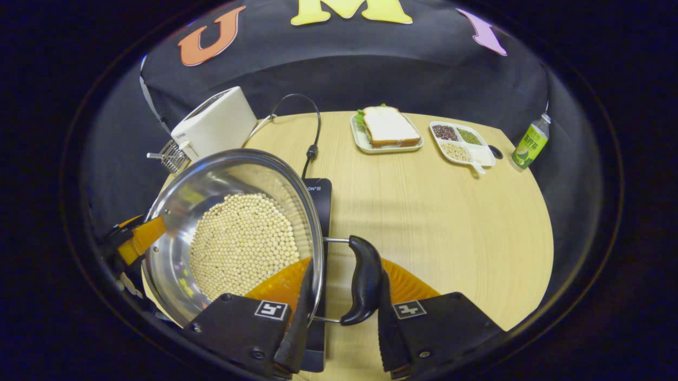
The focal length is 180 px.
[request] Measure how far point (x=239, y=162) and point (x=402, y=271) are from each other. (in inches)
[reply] 8.6 inches
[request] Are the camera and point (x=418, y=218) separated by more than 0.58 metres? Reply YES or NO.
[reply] NO
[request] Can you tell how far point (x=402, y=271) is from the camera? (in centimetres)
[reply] 10.9 centimetres
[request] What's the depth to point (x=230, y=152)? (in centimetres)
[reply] 18.9 centimetres
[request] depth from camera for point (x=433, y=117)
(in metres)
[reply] 0.415 metres
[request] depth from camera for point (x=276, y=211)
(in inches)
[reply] 8.2 inches
